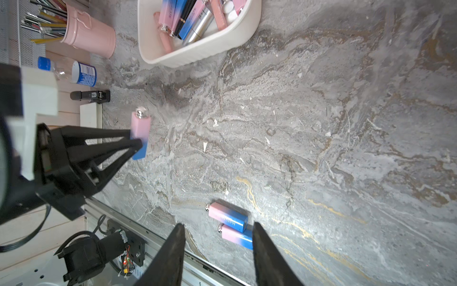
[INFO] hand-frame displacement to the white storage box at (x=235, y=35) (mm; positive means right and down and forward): [22, -113, 210]
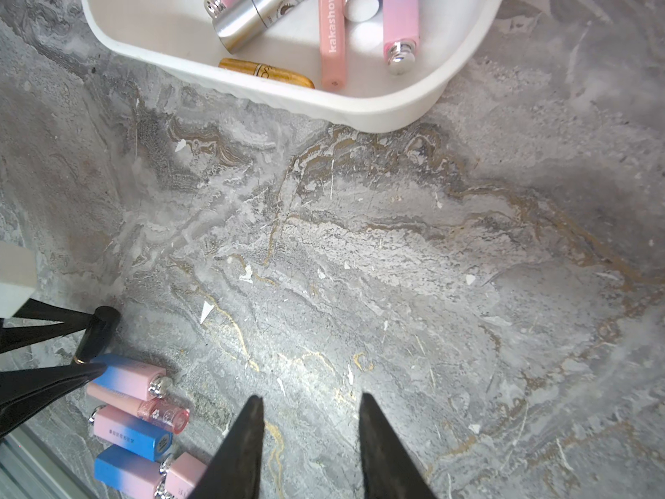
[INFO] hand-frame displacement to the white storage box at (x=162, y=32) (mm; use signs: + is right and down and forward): [-119, -130, 203]
